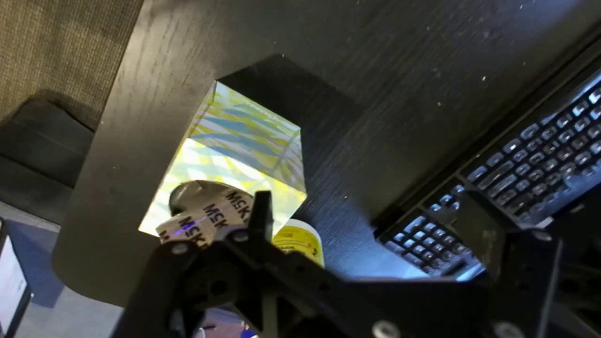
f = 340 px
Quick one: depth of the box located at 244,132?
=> about 29.7 cm
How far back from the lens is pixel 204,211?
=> about 26.9 cm
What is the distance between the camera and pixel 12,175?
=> about 85.9 cm
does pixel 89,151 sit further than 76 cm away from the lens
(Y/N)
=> N
